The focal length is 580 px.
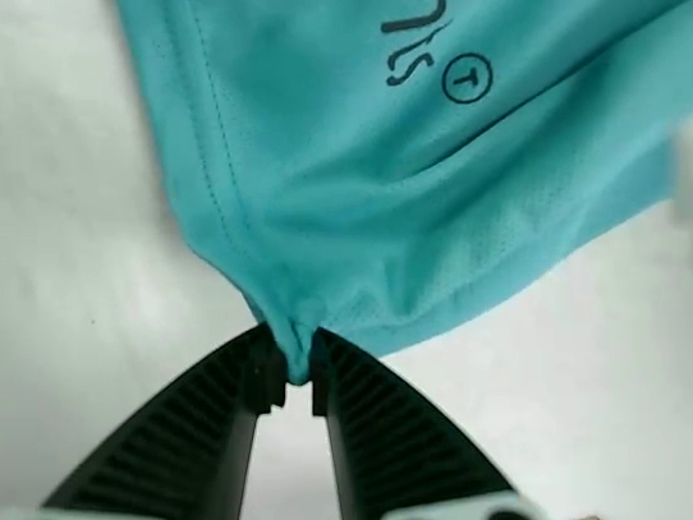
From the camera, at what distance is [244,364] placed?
0.116m

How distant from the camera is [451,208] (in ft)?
0.500

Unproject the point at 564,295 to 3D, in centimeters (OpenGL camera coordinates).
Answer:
(6.5, -1.1, -17.6)

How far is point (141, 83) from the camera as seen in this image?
13.8cm

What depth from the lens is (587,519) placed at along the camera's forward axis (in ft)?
0.713

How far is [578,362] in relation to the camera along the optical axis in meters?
0.187

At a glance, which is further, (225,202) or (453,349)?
(453,349)

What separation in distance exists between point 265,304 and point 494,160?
0.225ft

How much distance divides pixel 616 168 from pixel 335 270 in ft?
0.248

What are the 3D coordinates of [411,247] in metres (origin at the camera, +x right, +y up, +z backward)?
(0.017, 0.003, -0.155)

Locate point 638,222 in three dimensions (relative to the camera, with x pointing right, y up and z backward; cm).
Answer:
(8.2, 1.0, -16.7)

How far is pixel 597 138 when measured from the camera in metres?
0.142

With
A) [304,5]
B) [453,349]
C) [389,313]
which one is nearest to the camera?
[304,5]

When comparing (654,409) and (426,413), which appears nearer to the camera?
(426,413)

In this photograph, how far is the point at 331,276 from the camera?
5.99 inches

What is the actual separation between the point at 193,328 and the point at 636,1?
14.4 cm

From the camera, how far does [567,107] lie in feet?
0.475

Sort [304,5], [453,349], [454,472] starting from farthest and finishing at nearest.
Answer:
[453,349] > [304,5] > [454,472]

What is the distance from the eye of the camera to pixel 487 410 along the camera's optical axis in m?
0.193

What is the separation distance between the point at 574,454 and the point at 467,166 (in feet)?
0.380

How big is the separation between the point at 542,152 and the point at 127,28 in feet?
0.340

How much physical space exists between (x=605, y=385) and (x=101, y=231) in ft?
0.533
